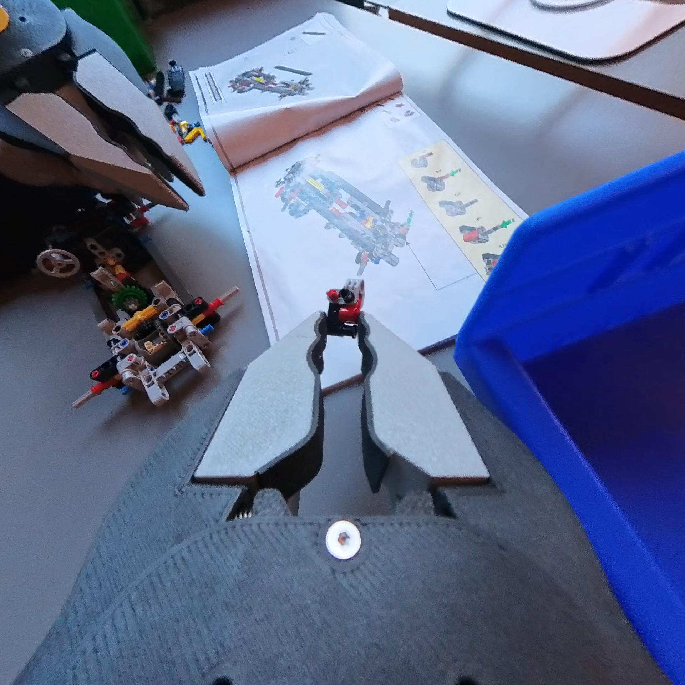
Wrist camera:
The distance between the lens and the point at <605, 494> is 0.092m.
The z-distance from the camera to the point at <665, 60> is 0.229m.
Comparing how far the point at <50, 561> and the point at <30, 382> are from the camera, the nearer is the point at <50, 561>.
